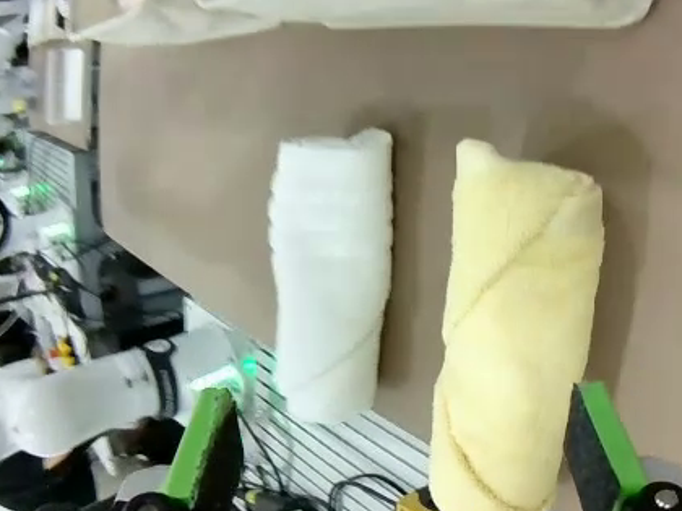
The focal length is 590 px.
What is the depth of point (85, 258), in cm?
170.9
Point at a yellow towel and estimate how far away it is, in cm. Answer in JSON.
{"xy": [526, 216], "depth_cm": 27.1}
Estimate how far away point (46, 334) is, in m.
2.231
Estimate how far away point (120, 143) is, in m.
0.818
